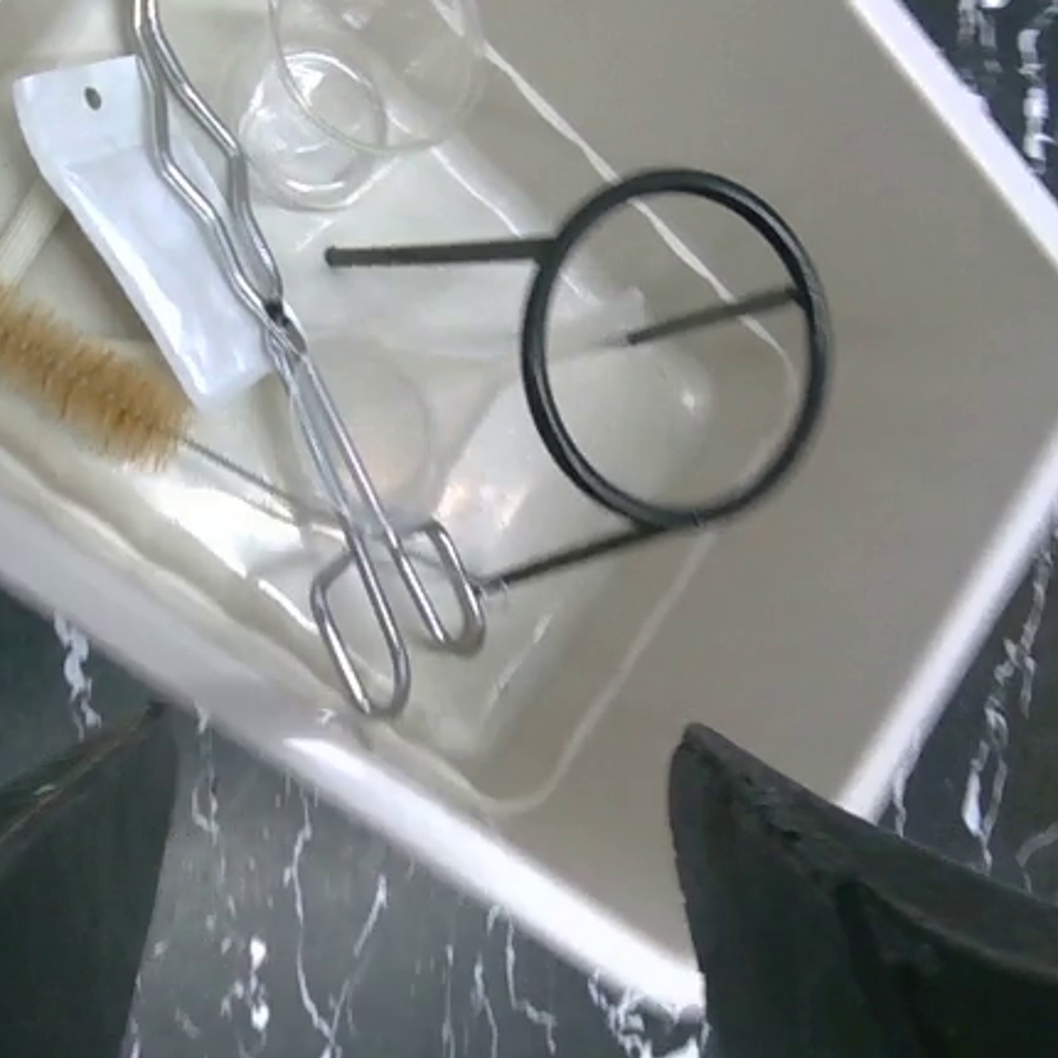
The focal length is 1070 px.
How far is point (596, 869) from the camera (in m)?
0.28
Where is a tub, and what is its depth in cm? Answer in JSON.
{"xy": [982, 271], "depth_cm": 27.3}
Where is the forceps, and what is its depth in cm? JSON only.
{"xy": [262, 308], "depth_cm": 31.7}
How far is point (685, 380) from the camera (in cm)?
38.2
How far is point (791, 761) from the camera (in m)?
0.27
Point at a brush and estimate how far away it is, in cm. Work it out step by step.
Pixel: (23, 357)
Opposite edges: (8, 389), (53, 313)
Apparent size = √((53 - 8)² + (389 - 313)²) = 88 px
Physical size ≈ 2.4 cm
Depth = focal length · physical size / apparent size = 1070 · 2.4 / 88 = 29.2 cm
